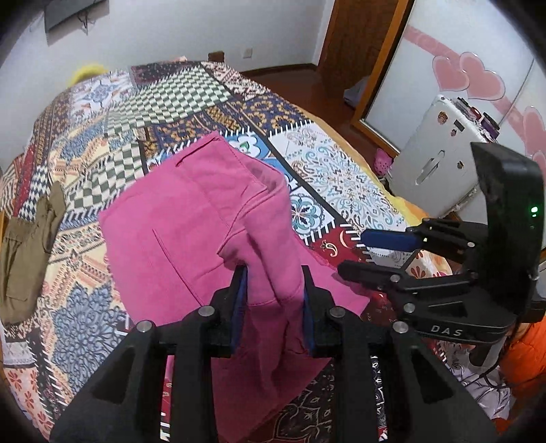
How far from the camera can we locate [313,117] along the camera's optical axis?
0.376 m

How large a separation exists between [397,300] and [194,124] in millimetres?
381

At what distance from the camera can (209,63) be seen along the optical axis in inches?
17.31

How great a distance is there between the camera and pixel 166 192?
17.9 cm

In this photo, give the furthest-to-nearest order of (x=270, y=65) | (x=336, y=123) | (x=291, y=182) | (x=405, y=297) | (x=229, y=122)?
(x=270, y=65)
(x=336, y=123)
(x=229, y=122)
(x=291, y=182)
(x=405, y=297)

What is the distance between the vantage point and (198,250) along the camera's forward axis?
0.152 metres

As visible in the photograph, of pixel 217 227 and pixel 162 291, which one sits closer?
pixel 162 291

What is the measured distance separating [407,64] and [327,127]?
980 millimetres

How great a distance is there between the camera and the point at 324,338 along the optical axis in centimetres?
6.6

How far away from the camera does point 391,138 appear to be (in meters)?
1.134

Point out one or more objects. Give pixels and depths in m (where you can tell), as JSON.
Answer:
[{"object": "olive garment", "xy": [27, 245]}, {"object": "white suitcase", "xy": [440, 157], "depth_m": 0.629}, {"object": "pink pants", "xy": [191, 218], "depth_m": 0.166}, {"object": "patterned bed cover", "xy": [164, 102], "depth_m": 0.361}, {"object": "sliding wardrobe door", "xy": [461, 68]}]

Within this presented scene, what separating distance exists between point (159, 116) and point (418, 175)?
3.223ft

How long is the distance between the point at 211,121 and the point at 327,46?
2.059 meters

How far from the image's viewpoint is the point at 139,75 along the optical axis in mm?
391

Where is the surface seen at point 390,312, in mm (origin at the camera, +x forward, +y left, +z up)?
(167, -113, -91)

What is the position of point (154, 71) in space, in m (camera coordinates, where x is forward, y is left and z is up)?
(0.399, 0.329, 0.408)

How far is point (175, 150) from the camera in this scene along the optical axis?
258mm
